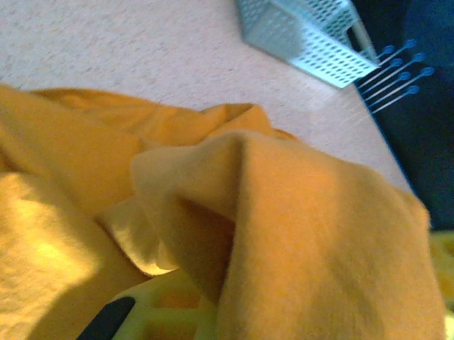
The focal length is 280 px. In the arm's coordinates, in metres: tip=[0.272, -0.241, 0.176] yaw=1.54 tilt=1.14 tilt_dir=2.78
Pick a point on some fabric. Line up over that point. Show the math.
Fabric: at (125, 190)
Spot straight below the gripper: (109, 307)
Error right in the image ≈ -0.015 m (as if seen from straight overhead; perspective puts the point's pixel right of the landing spot)
Error up in the image ≈ 0.079 m
Image right, in the arm's axes = (cos(yaw), sin(yaw)) = (cos(1.54), sin(1.54)) = (0.031, 1.000)
Image up, in the arm's axes = (-sin(yaw), cos(yaw)) = (-1.000, 0.031)
Move = error right · image right + error up · image up = -0.015 · (0.031, 1.000) + 0.079 · (-1.000, 0.031) = (-0.079, -0.013) m
Goal = tip + move = (0.272, -0.241) + (-0.079, -0.013) = (0.193, -0.254) m
Distance to move = √((-0.079)² + (-0.013)²) = 0.080 m
Already lined up (within 0.02 m)? 0.080 ≥ 0.02, so no
